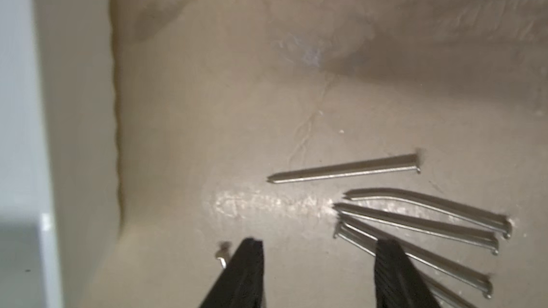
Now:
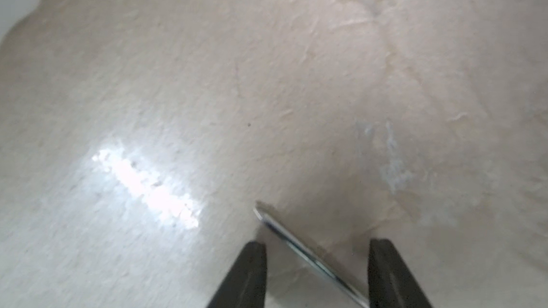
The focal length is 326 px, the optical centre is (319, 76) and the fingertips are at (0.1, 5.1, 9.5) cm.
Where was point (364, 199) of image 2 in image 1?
[308, 81]
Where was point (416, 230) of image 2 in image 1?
[349, 78]
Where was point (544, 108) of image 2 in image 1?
out of view
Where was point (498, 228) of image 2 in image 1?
[400, 40]
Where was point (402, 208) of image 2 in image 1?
[331, 72]
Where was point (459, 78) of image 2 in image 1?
out of view
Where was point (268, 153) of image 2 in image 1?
[245, 92]
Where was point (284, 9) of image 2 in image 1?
[203, 19]
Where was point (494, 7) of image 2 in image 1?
out of view
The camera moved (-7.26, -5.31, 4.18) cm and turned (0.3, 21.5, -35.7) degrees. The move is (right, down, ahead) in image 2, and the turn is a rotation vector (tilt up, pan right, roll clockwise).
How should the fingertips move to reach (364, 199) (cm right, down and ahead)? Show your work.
In image 1: (308, 81)
Lens distortion: small
Corrected for the turn = (308, 81) rotated by (-0.3, -21.5, 35.7) degrees = (185, 36)
Parallax in x = 185 − 364 = -179 px
Pixels from centre = 185 − 319 = -134 px
Depth = (focal length × move right − pixels from centre × move ahead) / parallax = (326 × (-7.26) − (-134) × 4.18) / (-179) = (-2366.76 − (-560.12)) / (-179) = -1806.64 / (-179) = 10.1 cm
Right of the camera ≈ 1.4 cm
Down from the camera ≈ 3.6 cm
Offset = (right, down, depth) − fingertips = (1.4, 3.6, 10.1) − (0.1, 5.1, 9.5) = (1.3, -1.5, 0.6) cm
Between the fingers? maybe
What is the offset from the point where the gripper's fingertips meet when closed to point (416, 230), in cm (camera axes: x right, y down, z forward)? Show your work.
In image 1: (349, 78)
Lens distortion: small
Corrected for the turn = (349, 78) rotated by (-0.3, -21.5, 35.7) degrees = (224, 59)
Parallax in x = 224 − 416 = -192 px
Pixels from centre = 224 − 319 = -95 px
Depth = (focal length × move right − pixels from centre × move ahead) / parallax = (326 × (-7.26) − (-95) × 4.18) / (-192) = (-2366.76 − (-397.1)) / (-192) = -1969.66 / (-192) = 10.3 cm
Right of the camera ≈ 3.1 cm
Down from the camera ≈ 4.5 cm
Offset = (right, down, depth) − fingertips = (3.1, 4.5, 10.3) − (0.1, 5.1, 9.5) = (3.0, -0.6, 0.8) cm
Between the fingers? maybe
